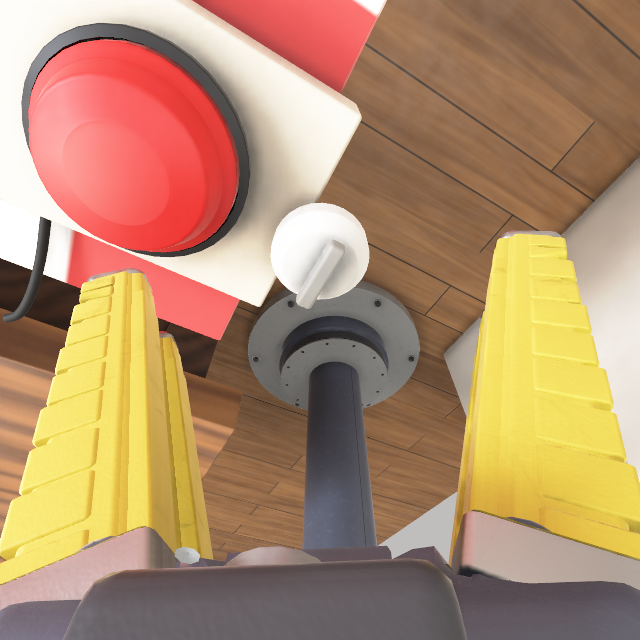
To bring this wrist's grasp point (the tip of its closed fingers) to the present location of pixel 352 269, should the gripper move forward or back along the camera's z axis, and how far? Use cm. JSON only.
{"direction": "forward", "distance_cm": 3.1}

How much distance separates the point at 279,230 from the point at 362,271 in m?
0.044

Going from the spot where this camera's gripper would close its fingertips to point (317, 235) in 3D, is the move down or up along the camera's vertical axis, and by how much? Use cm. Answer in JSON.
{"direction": "up", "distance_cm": 2.9}

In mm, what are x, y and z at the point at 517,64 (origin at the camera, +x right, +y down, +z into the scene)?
(400, -517, 765)

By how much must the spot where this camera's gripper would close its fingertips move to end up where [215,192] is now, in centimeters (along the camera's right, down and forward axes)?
(-4.5, -4.6, 1.5)

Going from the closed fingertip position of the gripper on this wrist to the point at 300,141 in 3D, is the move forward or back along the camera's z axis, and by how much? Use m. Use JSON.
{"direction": "forward", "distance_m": 0.028}

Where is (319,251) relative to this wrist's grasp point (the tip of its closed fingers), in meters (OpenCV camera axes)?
(-0.001, -0.023, 0.025)

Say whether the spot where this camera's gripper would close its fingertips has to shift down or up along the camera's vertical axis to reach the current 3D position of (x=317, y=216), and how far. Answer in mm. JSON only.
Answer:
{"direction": "up", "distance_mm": 38}

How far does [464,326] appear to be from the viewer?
3.855 feet

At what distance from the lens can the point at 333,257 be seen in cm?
16.1

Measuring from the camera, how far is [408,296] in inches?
43.64

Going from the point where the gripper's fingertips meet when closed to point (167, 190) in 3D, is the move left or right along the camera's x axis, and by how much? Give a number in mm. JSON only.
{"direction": "left", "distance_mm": 61}

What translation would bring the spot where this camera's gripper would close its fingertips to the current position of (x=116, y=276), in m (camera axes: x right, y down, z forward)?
(-0.071, -0.007, -0.015)

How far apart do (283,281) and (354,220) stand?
4.5 centimetres

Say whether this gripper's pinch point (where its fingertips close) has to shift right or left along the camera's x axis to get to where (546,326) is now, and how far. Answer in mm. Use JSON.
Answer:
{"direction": "right", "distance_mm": 52}

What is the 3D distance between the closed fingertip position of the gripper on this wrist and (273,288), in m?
0.961

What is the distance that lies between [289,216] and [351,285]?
4.4cm

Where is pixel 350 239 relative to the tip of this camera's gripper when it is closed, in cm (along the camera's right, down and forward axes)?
(1.3, -2.8, 2.4)

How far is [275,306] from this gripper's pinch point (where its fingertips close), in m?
0.939

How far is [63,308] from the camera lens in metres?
0.398
